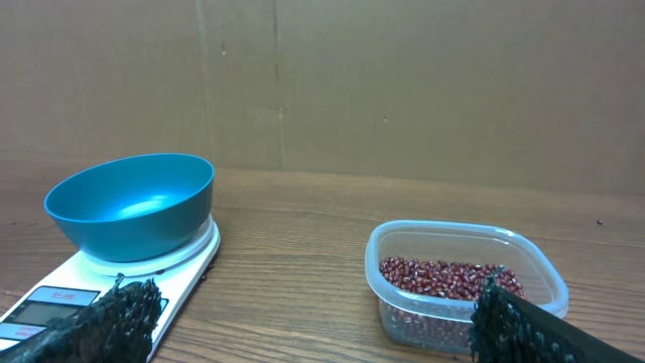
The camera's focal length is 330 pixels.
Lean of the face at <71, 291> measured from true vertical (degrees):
83
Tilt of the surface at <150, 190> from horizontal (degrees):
69
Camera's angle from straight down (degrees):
65
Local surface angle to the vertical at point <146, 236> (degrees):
15
